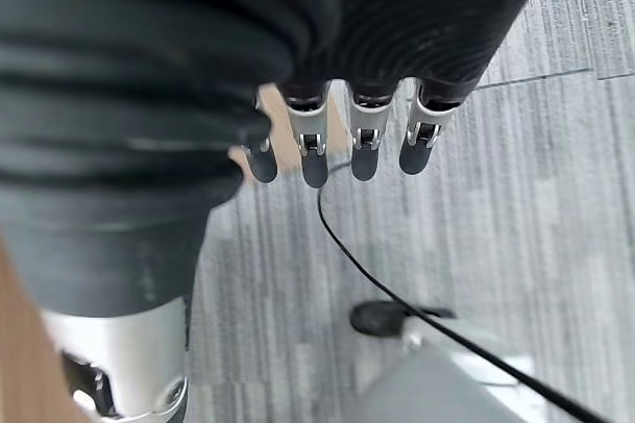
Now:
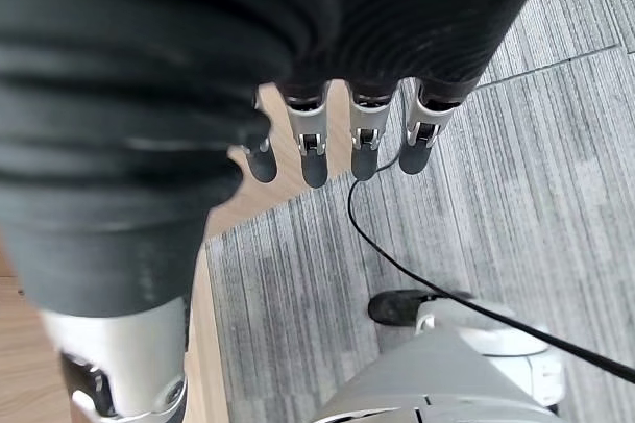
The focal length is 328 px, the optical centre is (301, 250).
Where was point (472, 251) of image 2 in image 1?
[432, 255]
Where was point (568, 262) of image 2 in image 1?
[518, 273]
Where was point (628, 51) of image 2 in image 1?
[598, 77]
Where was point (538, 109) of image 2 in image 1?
[508, 123]
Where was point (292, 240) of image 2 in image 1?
[255, 224]
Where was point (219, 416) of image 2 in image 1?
hidden
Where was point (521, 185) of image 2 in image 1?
[484, 196]
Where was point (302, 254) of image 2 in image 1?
[264, 240]
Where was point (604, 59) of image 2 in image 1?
[575, 82]
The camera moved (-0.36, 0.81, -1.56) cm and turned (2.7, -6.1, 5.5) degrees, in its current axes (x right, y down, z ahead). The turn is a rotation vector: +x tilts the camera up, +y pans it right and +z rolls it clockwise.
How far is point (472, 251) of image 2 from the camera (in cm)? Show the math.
In image 1: (432, 255)
Lens distortion: small
Without the rotation = (432, 255) rotated by (-2.7, 6.1, -5.5) degrees = (475, 256)
Disparity in y = 256 - 251 = 5 px, too small to triangulate
Depth ≈ 54.7 cm
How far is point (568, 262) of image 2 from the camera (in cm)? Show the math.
In image 1: (518, 273)
Lens distortion: small
Without the rotation = (518, 273) rotated by (-2.7, 6.1, -5.5) degrees = (575, 267)
Disparity in x = 575 - 568 = 7 px, too small to triangulate
Depth ≈ 50.1 cm
